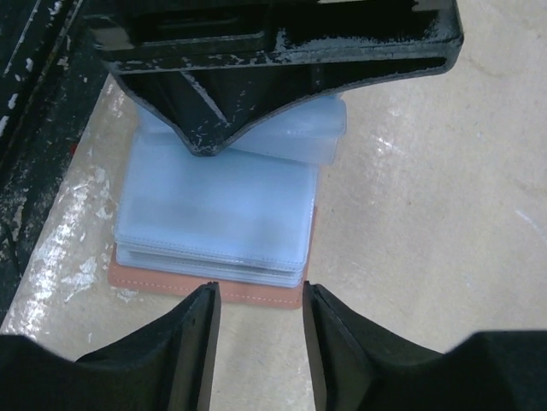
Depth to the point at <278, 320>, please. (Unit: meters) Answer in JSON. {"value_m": 0.208}
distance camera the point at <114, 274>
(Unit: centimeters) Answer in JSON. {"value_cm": 19.3}
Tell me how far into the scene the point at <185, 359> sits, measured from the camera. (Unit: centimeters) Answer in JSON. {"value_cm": 8.1}
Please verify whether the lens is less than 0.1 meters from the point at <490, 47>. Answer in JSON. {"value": false}
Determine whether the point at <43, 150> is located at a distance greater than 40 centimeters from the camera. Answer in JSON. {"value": false}
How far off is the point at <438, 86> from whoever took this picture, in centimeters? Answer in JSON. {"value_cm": 23.0}
